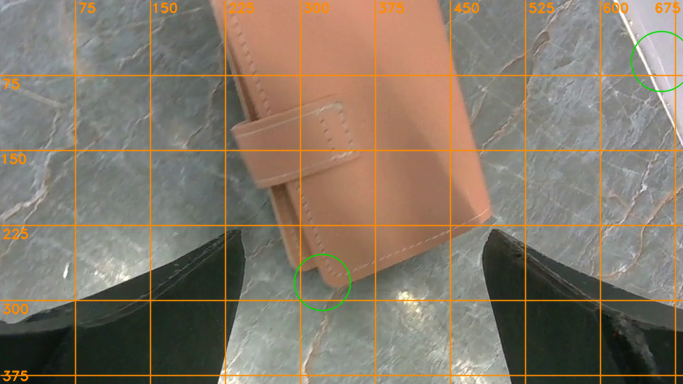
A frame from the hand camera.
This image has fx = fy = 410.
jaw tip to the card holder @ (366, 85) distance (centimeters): 5
